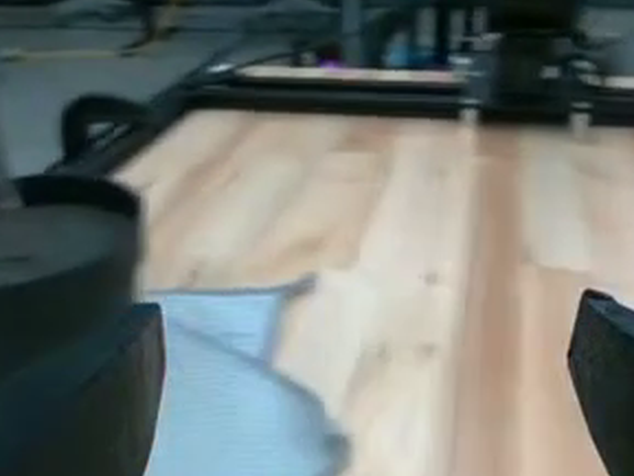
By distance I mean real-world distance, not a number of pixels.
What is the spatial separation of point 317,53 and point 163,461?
2.48 metres

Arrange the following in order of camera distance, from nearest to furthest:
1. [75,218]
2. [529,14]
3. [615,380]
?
[615,380], [75,218], [529,14]

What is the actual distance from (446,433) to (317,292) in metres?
0.15

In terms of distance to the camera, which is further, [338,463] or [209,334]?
[209,334]

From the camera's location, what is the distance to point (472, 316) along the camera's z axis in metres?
0.44

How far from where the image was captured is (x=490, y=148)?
69.0 centimetres

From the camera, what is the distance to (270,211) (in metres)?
0.58

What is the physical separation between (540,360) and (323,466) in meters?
0.15

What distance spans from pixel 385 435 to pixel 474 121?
1.547ft

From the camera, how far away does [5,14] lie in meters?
5.21

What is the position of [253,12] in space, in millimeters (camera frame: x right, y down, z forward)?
(-428, -1517, 4690)

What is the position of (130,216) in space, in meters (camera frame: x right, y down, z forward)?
(-0.096, -0.012, 0.364)

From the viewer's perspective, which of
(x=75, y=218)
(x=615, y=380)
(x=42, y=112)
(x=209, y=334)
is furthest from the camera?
(x=42, y=112)

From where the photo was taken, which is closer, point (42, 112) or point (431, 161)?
point (431, 161)

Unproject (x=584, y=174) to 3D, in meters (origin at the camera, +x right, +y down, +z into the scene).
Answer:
(0.235, -0.057, 0.629)

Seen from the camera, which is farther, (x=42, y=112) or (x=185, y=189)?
(x=42, y=112)

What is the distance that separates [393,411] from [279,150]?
0.38 meters

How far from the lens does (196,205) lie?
1.947 ft

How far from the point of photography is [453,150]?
2.274 ft

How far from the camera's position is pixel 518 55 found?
722mm

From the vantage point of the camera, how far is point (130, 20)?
16.035ft

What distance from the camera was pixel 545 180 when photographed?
0.62 metres

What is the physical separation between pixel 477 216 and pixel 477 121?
228 millimetres
